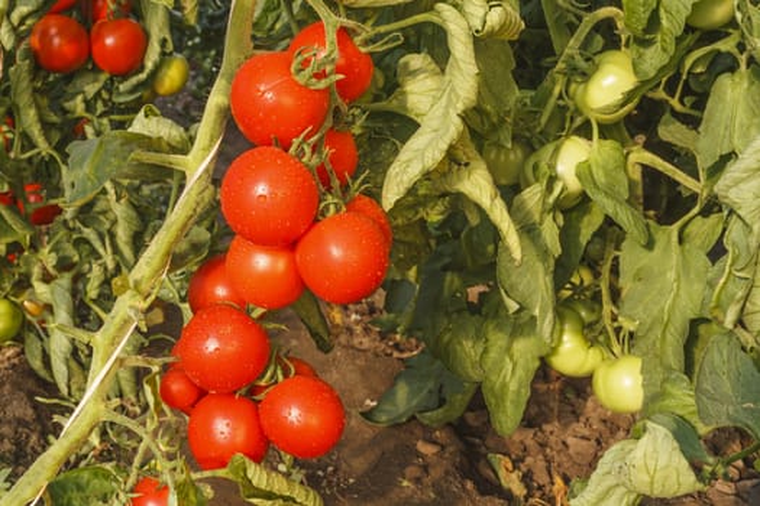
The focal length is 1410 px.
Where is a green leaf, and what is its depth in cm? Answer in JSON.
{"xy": [662, 298], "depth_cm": 106.2}
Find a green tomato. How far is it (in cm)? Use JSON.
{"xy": [573, 347], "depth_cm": 115.4}
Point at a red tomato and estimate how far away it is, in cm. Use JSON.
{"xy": [268, 197], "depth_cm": 80.3}
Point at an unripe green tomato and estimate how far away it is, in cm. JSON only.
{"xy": [568, 168], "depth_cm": 103.5}
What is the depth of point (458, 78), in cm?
80.8
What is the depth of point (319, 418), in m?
0.88
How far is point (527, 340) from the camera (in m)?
1.15
